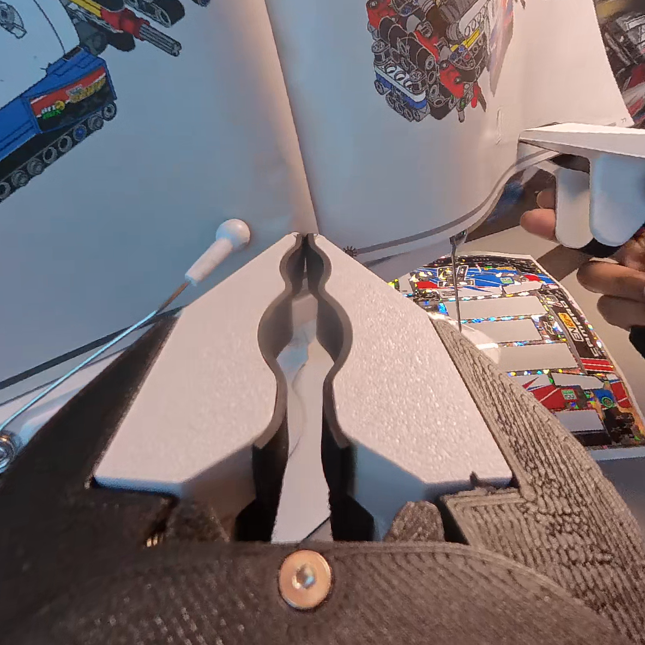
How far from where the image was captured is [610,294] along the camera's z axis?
266 mm

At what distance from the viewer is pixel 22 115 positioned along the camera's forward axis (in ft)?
0.304

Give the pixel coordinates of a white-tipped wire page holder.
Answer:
[220,249]

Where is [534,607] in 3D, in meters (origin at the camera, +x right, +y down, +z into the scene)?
(0.023, 0.031, 0.052)

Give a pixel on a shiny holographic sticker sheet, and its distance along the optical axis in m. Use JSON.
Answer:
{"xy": [526, 345], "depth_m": 0.352}

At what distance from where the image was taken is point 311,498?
0.921 ft

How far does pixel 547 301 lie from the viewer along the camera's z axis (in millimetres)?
381

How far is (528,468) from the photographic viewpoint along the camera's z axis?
2.77 inches

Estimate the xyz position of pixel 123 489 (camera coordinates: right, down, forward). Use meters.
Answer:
(-0.029, 0.024, 0.065)

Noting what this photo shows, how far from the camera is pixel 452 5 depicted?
0.480 feet

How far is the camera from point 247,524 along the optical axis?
262 mm

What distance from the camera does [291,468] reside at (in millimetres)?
292
